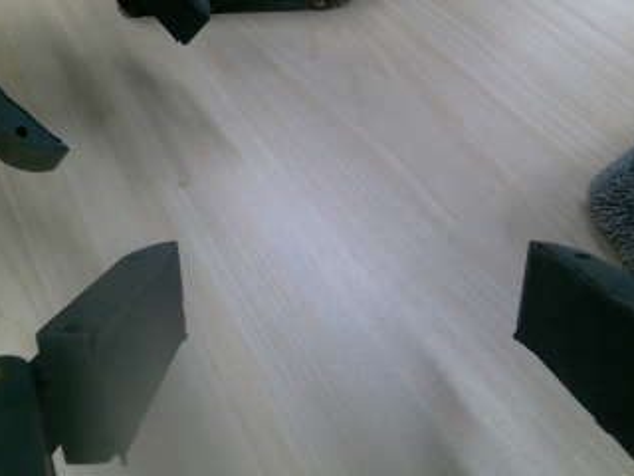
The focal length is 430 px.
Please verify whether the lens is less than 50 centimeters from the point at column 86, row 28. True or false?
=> True.
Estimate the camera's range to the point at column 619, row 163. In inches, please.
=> 6.0 inches.
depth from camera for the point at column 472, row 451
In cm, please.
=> 12.7 centimeters.
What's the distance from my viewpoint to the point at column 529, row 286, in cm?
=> 9.5 centimeters.
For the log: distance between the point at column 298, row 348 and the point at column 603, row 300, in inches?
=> 3.6 inches.
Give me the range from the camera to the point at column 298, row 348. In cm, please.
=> 14.4 centimeters.
